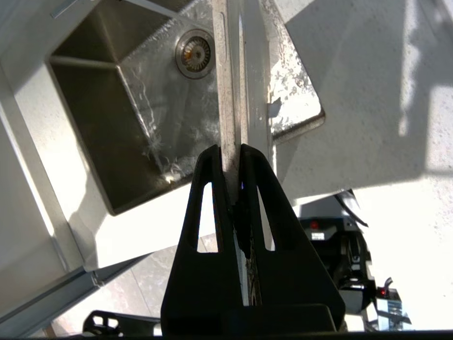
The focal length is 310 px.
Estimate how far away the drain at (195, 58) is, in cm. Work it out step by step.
Physical span ~ 11.9 cm
Endpoints: (195, 29), (195, 78)
Span in pixels = 78 - 29 = 49 px
Depth = focal length * physical span / span in pixels = 310 * 11.9 / 49 = 75.3 cm
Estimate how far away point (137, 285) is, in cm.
198.8
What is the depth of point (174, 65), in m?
0.83
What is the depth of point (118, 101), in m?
0.86
